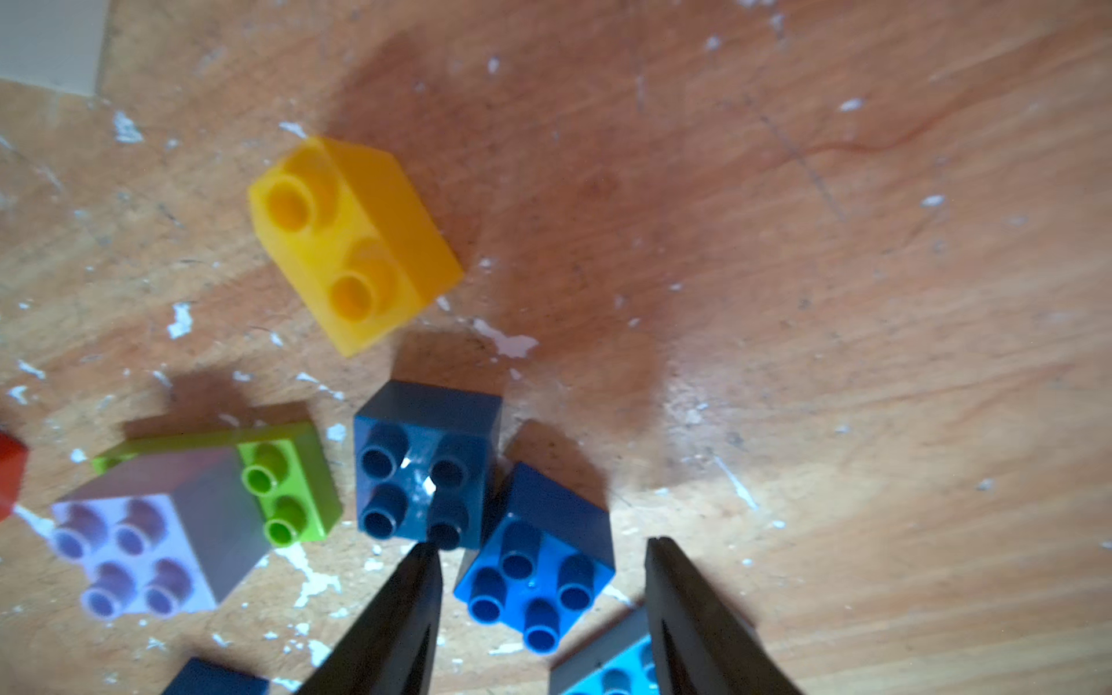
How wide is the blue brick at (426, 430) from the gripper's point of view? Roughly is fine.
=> 3 centimeters
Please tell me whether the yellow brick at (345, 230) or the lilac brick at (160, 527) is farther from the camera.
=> The lilac brick
